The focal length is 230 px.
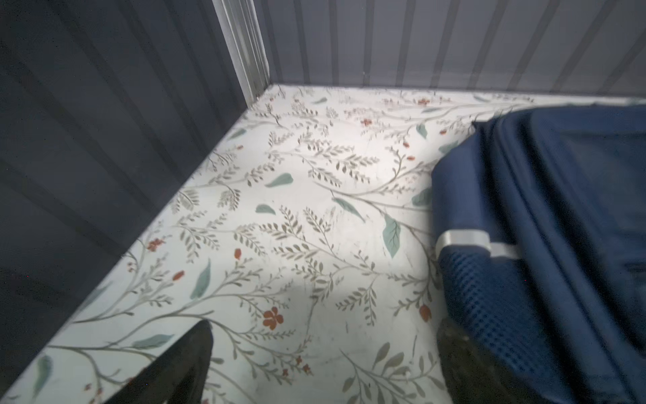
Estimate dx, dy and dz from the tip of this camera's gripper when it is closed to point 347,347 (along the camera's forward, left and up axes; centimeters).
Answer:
(5.3, -1.7, -3.8)

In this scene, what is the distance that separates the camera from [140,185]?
265 mm

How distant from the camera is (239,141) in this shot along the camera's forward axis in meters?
0.304

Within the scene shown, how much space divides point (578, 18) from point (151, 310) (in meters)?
0.551

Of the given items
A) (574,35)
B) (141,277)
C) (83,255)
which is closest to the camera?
(141,277)

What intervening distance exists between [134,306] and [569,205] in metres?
0.304

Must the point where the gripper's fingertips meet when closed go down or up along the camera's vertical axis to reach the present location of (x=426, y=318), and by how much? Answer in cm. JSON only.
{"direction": "down", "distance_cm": 2.3}

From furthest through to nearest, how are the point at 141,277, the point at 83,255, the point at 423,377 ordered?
the point at 83,255 > the point at 141,277 > the point at 423,377

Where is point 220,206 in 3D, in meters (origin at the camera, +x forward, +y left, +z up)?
(0.234, 0.106, -0.005)

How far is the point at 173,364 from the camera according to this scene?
7.1cm

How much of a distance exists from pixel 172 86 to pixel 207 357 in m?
0.321

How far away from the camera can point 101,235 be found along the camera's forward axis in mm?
231

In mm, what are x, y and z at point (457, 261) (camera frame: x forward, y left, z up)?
(137, -82, -34)

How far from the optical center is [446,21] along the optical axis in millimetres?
320

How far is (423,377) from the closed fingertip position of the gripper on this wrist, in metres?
0.086

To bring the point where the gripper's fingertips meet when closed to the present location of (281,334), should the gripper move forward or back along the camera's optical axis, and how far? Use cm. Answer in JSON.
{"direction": "forward", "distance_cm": 6.2}

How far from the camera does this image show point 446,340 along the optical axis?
85 millimetres

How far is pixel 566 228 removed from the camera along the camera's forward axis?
0.424ft

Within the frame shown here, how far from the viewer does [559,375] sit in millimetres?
100

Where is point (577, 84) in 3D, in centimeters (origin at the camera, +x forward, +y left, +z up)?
(32.5, -36.8, 15.8)

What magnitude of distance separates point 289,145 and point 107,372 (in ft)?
0.796

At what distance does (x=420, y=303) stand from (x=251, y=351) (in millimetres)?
120

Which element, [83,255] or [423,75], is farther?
[423,75]

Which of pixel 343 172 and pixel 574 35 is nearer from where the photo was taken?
pixel 343 172

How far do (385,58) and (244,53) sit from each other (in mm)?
241

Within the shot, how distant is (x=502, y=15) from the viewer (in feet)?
0.989

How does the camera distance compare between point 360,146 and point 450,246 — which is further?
point 360,146
